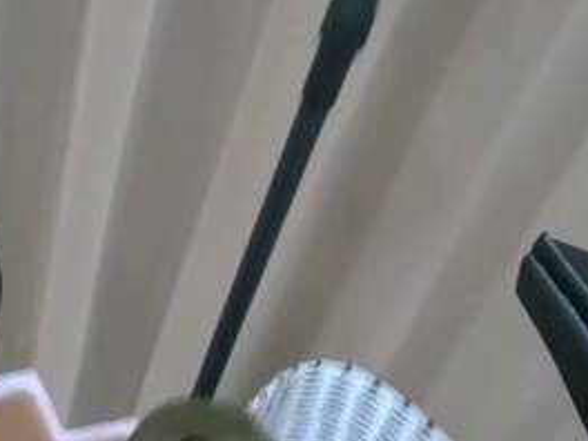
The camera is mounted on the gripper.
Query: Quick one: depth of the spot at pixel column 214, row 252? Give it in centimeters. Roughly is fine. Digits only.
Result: 99
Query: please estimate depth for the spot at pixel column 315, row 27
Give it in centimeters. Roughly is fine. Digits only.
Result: 81
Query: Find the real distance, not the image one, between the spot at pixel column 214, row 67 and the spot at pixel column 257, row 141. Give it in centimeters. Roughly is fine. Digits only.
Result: 10
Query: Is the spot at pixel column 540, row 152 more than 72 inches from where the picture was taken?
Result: No.
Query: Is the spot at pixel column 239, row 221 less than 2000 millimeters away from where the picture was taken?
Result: Yes.
